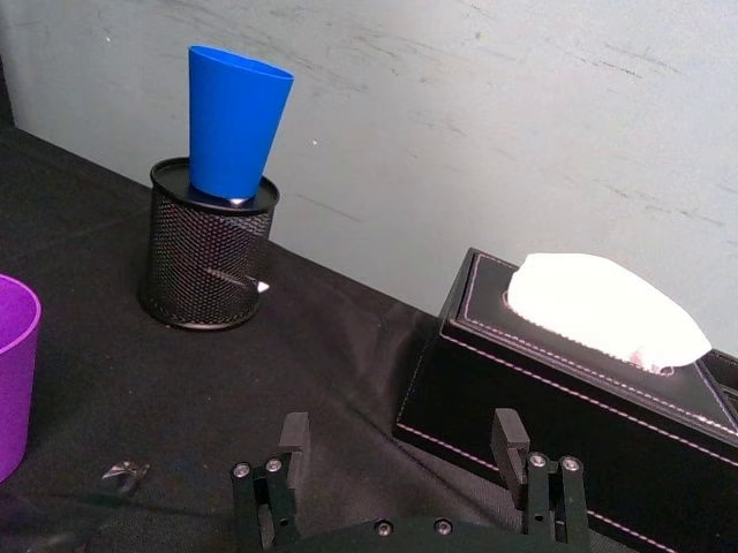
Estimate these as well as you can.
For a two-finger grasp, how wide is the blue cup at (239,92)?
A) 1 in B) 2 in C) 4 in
B
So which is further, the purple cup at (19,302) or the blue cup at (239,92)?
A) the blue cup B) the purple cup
A
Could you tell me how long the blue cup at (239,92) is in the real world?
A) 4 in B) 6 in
A
